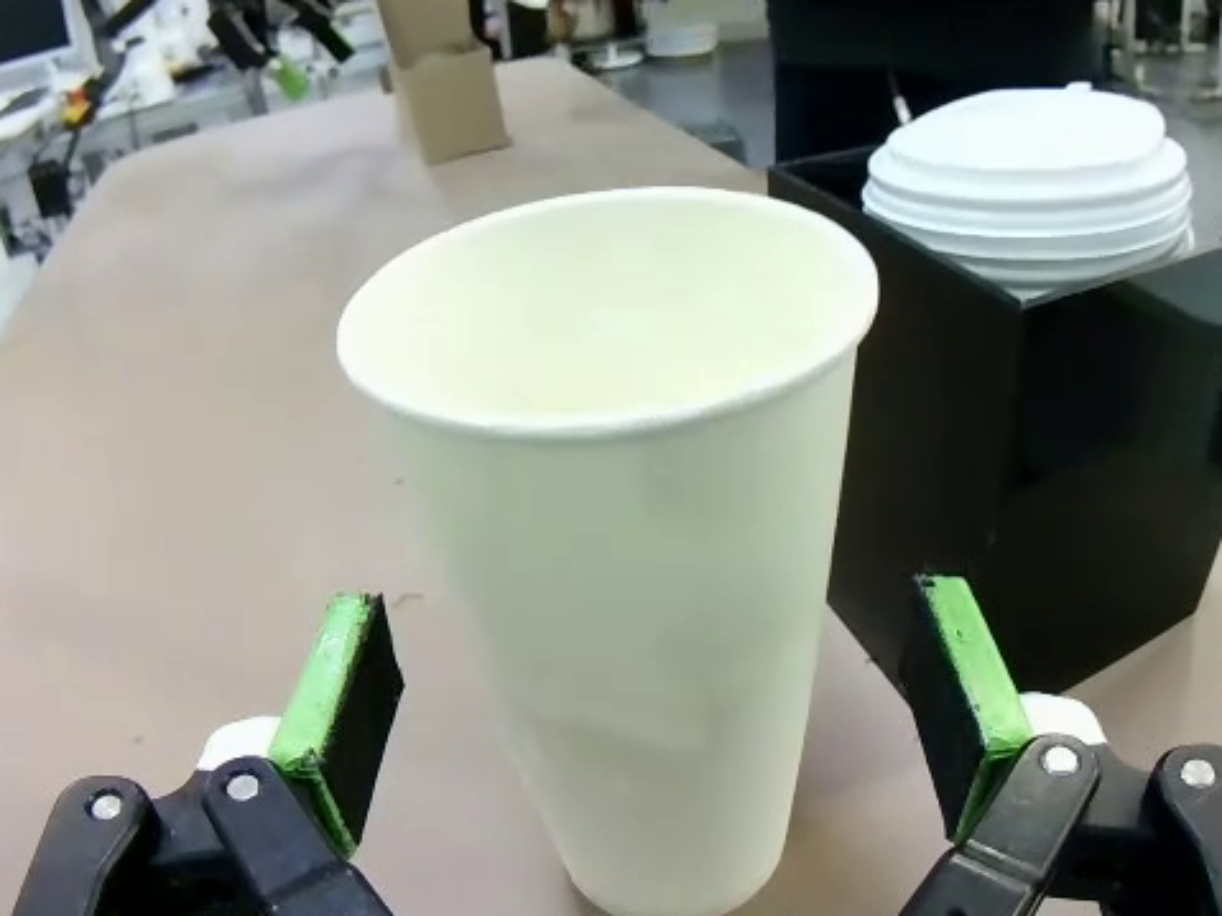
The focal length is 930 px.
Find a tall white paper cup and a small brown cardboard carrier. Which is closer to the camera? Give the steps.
Tall white paper cup: pixel (608, 373), depth ≈ 19.0 cm
Small brown cardboard carrier: pixel (445, 85), depth ≈ 79.3 cm
Depths: 19.0 < 79.3
Answer: tall white paper cup
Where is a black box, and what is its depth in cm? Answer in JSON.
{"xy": [1052, 445], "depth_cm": 19.5}
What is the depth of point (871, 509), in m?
0.259
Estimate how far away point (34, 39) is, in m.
2.708
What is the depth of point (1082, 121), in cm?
21.8
